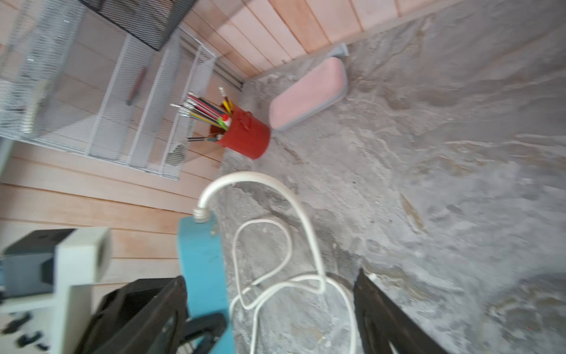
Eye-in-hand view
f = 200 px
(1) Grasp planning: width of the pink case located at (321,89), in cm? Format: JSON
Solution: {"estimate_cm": 7.7}
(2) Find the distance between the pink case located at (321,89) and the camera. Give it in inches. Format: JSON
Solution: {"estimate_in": 14.1}
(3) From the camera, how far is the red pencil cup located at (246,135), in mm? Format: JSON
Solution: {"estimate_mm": 444}
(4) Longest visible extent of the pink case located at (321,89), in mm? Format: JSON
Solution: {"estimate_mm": 174}
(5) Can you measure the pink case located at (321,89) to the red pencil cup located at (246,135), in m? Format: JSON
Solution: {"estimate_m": 0.181}
